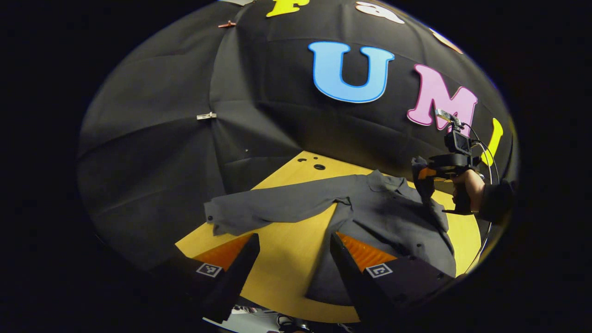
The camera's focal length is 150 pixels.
Q1. Compute the depth of the dark grey long-sleeved shirt at 370,212 in camera coordinates. I need it in millimetres. Answer in JSON.
A1. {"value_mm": 400}

Q2. Depth to the yellow table at 286,249, please. I need it in millimetres. Answer in JSON.
A2. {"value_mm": 284}

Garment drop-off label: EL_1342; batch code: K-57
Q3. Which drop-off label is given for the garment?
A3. The garment's drop-off label is EL_1342.

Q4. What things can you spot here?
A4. Dark garment, yellow table, black fabric, colourful letters, clips, grippers, a hand

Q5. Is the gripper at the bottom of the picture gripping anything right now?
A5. No, its two jaws are open with nothing held between them.

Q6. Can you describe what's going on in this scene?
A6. A dark garment is spread out on a yellow table in front of black fabric decorated with colourful letters. A gripper's open jaws reach in from the bottom, and on the right a person's hand holds another gripper device near the garment.

Q7. Using depth, how far is the black cloth wall at 259,115 from the yellow table at 286,249, in millimetres? Answer in JSON.
A7. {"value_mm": 677}

Q8. How much distance separates the camera from the black cloth wall at 259,115, in millimetres? Answer in JSON.
A8. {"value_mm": 692}

